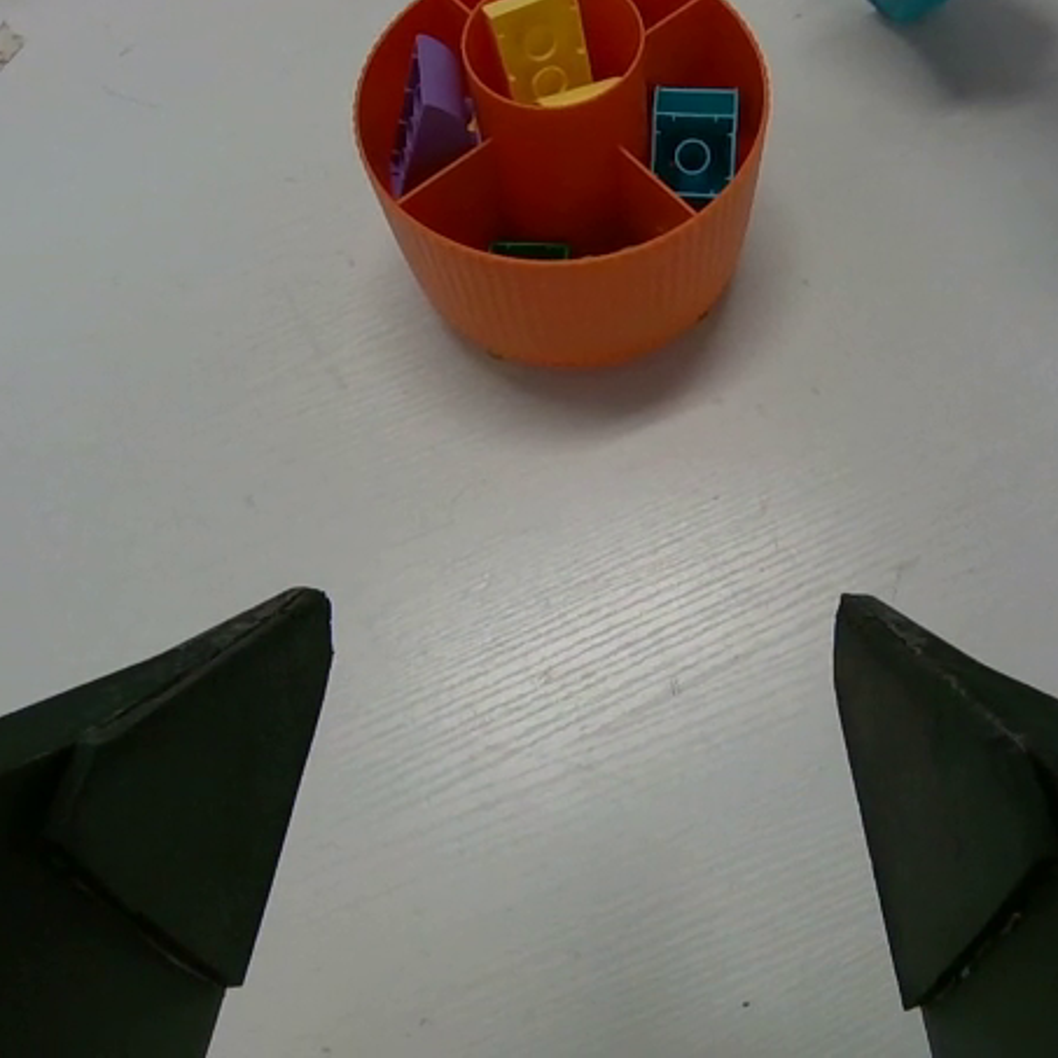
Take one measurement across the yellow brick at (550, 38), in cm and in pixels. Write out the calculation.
Actual size ≈ 3.0 cm
Endpoints: (501, 55), (580, 28)
Size in pixels = √((580 - 501)² + (55 - 28)²) = 83 px
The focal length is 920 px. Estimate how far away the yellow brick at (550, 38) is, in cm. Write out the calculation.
Depth = focal length · actual size / size in pixels = 920 · 3.0 / 83 = 33.3 cm
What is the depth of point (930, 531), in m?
0.364
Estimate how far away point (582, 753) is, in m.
0.340
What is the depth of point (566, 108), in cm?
29.9
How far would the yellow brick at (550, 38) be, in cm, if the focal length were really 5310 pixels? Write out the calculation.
Depth = focal length · actual size / size in pixels = 5310 · 3.0 / 83 = 191.9 cm
